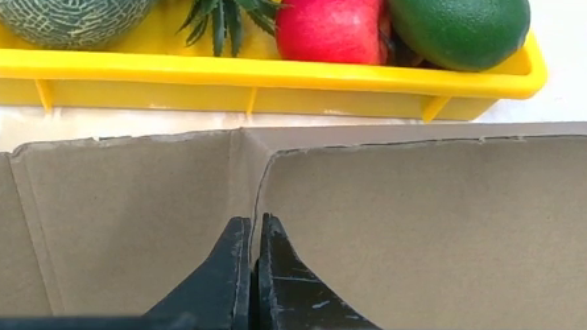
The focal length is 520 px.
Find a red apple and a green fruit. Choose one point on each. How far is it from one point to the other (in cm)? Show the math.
Red apple: at (333, 16), depth: about 30.1 cm
Green fruit: at (459, 9), depth: about 27.9 cm
Offset across the image: about 6.6 cm
Depth offset = 30.1 - 27.9 = 2.2 cm
Straight-line distance = sqrt(offset across the image^2 + depth offset^2) = sqrt(6.6^2 + 2.2^2) = 7.0 cm
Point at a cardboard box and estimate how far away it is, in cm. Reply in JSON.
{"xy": [441, 227], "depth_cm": 17.9}
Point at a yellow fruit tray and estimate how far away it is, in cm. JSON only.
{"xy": [148, 70], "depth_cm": 27.8}
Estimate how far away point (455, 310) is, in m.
0.202
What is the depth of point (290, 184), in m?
0.165
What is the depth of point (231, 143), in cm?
17.1
